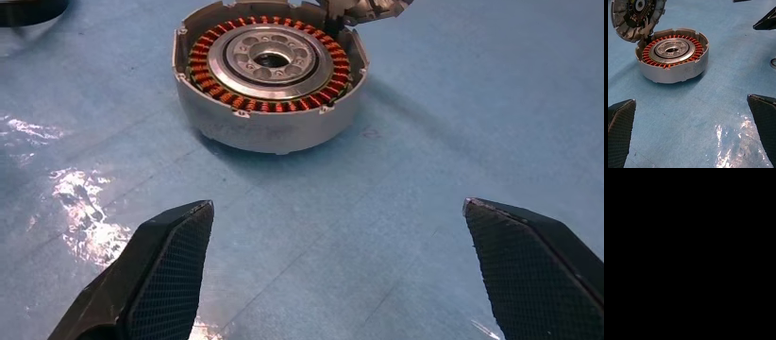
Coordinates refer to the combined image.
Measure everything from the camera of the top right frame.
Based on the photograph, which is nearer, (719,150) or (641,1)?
(719,150)

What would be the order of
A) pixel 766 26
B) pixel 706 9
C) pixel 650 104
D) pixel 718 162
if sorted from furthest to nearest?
pixel 706 9 > pixel 766 26 > pixel 650 104 > pixel 718 162

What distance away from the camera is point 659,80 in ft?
0.627

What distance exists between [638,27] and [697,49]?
0.077 m

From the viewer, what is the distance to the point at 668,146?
14.7 cm

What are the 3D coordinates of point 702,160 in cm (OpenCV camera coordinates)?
(0.9, 6.1, 14.1)

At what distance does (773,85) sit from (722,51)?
7.7cm

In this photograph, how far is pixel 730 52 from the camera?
0.235 meters

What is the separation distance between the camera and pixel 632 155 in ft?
0.464

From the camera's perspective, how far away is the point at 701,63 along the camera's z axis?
19.8 centimetres

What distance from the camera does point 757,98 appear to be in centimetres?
9.9

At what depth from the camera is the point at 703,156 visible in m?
0.142

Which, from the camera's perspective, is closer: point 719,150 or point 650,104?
point 719,150

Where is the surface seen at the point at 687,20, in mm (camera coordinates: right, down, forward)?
(-8, -112, 301)

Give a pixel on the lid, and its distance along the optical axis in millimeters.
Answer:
(639, 7), 192 millimeters

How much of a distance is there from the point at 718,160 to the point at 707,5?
309 millimetres

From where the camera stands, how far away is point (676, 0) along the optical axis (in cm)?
37.1

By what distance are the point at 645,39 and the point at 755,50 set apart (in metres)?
0.148
